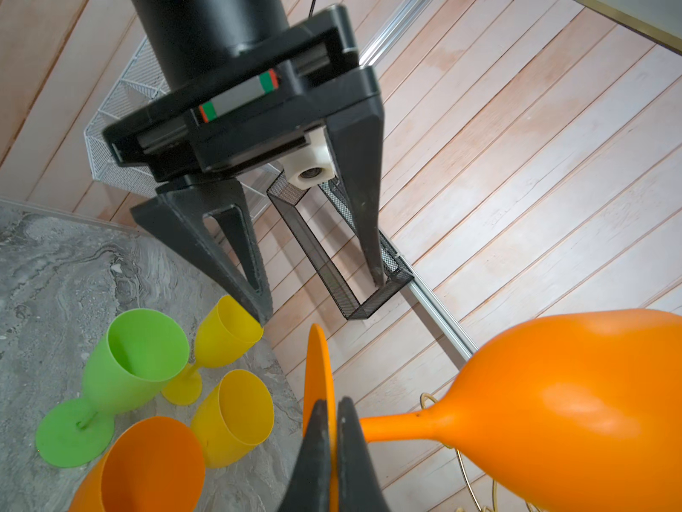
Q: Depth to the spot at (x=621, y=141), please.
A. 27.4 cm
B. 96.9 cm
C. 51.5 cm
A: C.
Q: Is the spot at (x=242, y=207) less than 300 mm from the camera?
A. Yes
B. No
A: A.
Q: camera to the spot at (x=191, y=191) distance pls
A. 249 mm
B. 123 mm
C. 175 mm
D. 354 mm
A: B.
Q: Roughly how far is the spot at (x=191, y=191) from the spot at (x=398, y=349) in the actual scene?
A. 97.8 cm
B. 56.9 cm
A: B.
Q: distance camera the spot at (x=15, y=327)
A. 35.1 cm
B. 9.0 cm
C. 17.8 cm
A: A.
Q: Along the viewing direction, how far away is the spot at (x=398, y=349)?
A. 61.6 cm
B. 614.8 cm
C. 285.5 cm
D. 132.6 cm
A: A.
